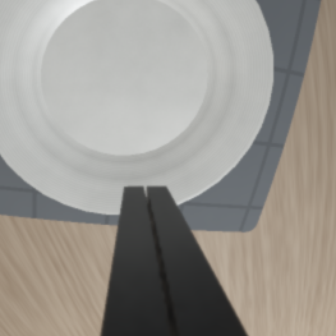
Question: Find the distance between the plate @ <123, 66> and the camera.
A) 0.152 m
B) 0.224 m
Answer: B) 0.224 m

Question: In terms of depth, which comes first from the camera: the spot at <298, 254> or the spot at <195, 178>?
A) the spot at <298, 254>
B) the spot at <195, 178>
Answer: B) the spot at <195, 178>

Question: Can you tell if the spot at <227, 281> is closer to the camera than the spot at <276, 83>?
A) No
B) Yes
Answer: A) No

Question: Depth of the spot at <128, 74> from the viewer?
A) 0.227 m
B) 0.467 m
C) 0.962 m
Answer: A) 0.227 m

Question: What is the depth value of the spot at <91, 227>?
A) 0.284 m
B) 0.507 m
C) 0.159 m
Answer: A) 0.284 m

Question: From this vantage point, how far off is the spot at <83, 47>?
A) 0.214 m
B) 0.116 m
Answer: A) 0.214 m

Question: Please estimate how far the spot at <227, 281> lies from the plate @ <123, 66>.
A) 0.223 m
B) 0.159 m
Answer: A) 0.223 m

